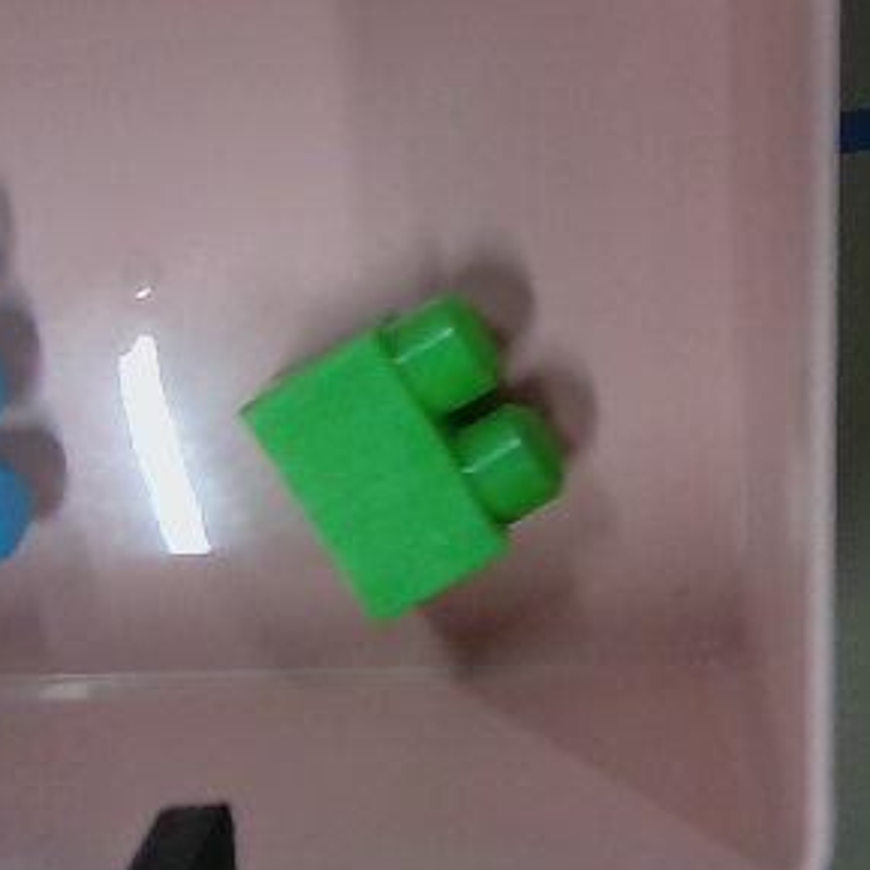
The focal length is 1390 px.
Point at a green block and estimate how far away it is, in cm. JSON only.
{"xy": [407, 495], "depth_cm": 33.0}
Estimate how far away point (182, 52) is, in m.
0.34
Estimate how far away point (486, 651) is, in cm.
37.0
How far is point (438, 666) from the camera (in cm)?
37.1
